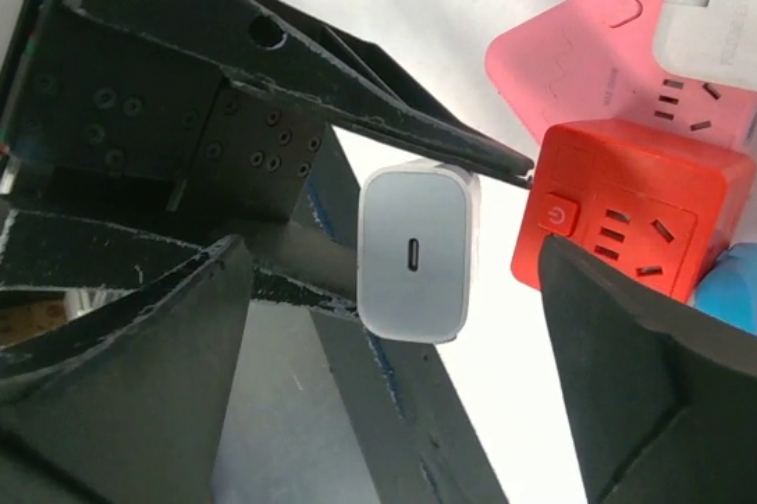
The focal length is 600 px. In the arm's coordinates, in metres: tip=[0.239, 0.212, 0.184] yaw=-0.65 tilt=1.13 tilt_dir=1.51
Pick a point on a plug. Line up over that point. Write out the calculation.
Plug: at (739, 294)
Spot straight below the gripper: (397, 247)
Offset right in the image ≈ 0.044 m
Offset up in the image ≈ -0.018 m
Image right, in the arm's axes = (cos(yaw), sin(yaw)) = (cos(-0.65), sin(-0.65)) = (0.796, -0.605)
Image up, in the arm's axes = (-sin(yaw), cos(yaw)) = (0.605, 0.796)
Move = offset right × image right + offset up × image up = 0.044 × (0.796, -0.605) + (-0.018) × (0.605, 0.796) = (0.024, -0.041) m
Target = tip + move = (0.239, 0.212) + (0.024, -0.041) = (0.263, 0.171) m
Distance to move = √(0.024² + (-0.041)²) = 0.048 m
Already lined up (within 0.02 m)? 0.048 ≥ 0.02, so no
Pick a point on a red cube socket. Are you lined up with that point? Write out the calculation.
Red cube socket: at (642, 191)
Spot straight below the gripper: (397, 247)
Offset right in the image ≈ 0.020 m
Offset up in the image ≈ 0.012 m
Image right, in the arm's axes = (cos(yaw), sin(yaw)) = (cos(-0.65), sin(-0.65)) = (0.796, -0.605)
Image up, in the arm's axes = (-sin(yaw), cos(yaw)) = (0.605, 0.796)
Move = offset right × image right + offset up × image up = 0.020 × (0.796, -0.605) + 0.012 × (0.605, 0.796) = (0.023, -0.003) m
Target = tip + move = (0.239, 0.212) + (0.023, -0.003) = (0.262, 0.209) m
Distance to move = √(0.023² + (-0.003)²) = 0.023 m
Lined up (within 0.02 m)? 0.023 ≥ 0.02, so no
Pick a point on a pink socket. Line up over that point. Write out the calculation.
Pink socket: at (572, 68)
Spot straight below the gripper: (397, 247)
Offset right in the image ≈ -0.036 m (as if seen from straight overhead; perspective puts the point's pixel right of the landing spot)
Offset up in the image ≈ 0.061 m
Image right, in the arm's axes = (cos(yaw), sin(yaw)) = (cos(-0.65), sin(-0.65)) = (0.796, -0.605)
Image up, in the arm's axes = (-sin(yaw), cos(yaw)) = (0.605, 0.796)
Move = offset right × image right + offset up × image up = -0.036 × (0.796, -0.605) + 0.061 × (0.605, 0.796) = (0.008, 0.070) m
Target = tip + move = (0.239, 0.212) + (0.008, 0.070) = (0.247, 0.282) m
Distance to move = √(0.008² + 0.070²) = 0.070 m
Already lined up (within 0.02 m)? 0.070 ≥ 0.02, so no
